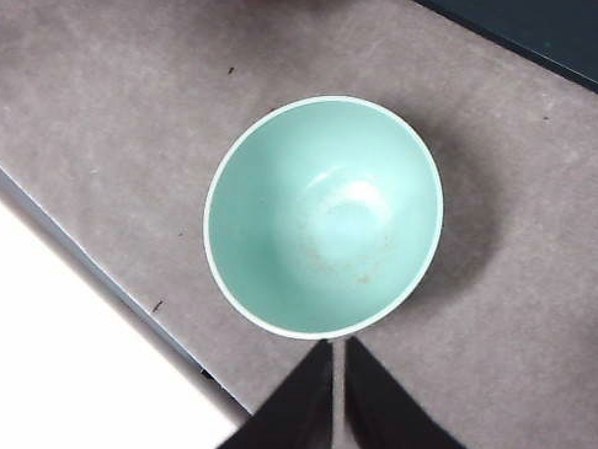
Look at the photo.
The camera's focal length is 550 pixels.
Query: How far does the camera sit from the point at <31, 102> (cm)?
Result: Approximately 42 centimeters
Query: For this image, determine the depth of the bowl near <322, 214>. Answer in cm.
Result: Approximately 32 centimeters
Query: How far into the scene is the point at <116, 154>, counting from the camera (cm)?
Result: Approximately 39 centimeters
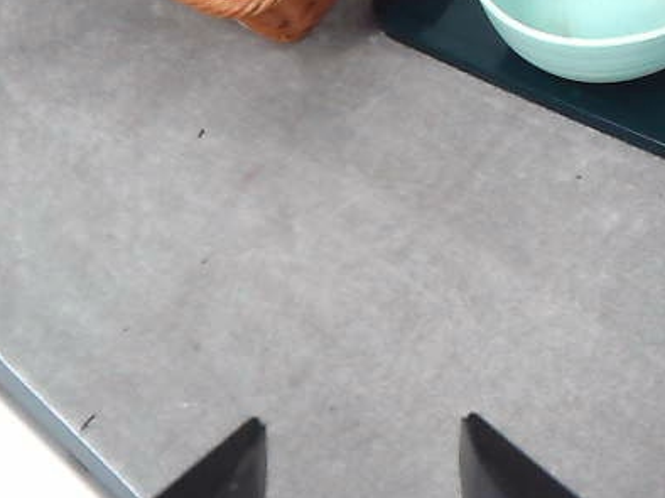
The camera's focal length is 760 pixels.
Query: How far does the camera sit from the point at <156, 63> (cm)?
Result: Approximately 45 centimeters
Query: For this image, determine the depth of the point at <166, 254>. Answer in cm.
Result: Approximately 39 centimeters
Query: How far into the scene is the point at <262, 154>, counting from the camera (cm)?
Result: Approximately 39 centimeters
